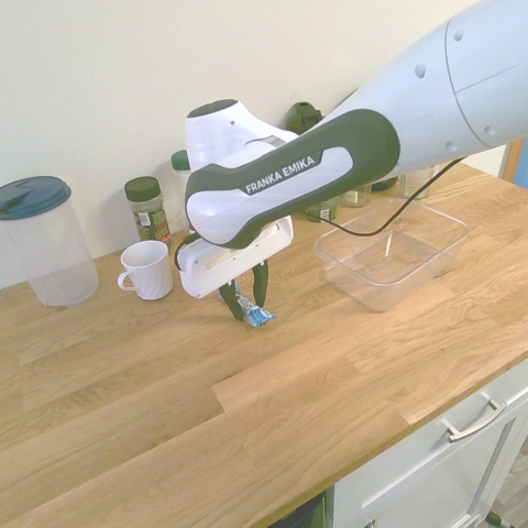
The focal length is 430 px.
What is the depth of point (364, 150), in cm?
34.5
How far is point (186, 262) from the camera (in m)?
0.599
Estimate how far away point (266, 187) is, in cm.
40.6
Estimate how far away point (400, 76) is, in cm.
33.6
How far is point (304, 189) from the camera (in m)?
0.390
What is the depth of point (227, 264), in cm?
64.0
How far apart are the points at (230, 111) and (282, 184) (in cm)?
17.3
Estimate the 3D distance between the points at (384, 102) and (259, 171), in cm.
12.6
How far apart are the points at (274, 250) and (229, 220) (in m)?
0.257
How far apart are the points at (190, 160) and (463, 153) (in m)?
0.336
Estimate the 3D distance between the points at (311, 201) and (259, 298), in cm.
37.6
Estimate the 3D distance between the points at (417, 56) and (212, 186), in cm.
21.8
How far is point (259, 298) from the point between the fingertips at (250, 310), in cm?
2.6
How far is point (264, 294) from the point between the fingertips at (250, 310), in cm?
3.9
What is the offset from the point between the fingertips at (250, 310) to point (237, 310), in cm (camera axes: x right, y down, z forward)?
-1.9, -0.4, -3.9
